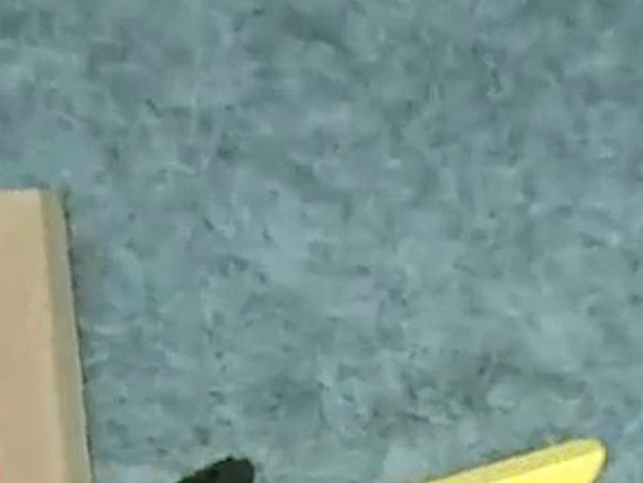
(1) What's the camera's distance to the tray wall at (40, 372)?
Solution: Approx. 12.3 cm.
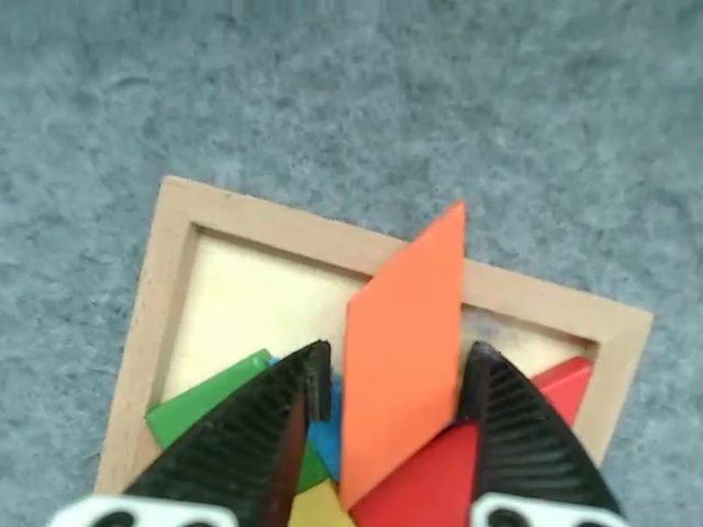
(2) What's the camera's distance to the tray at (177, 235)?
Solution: Approx. 12.2 cm.
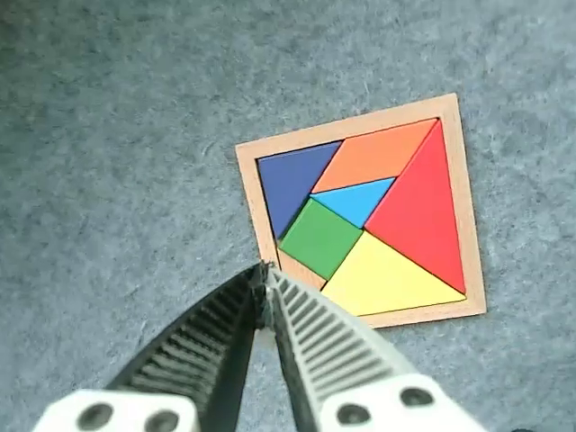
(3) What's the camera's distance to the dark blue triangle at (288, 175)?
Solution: Approx. 22.7 cm.
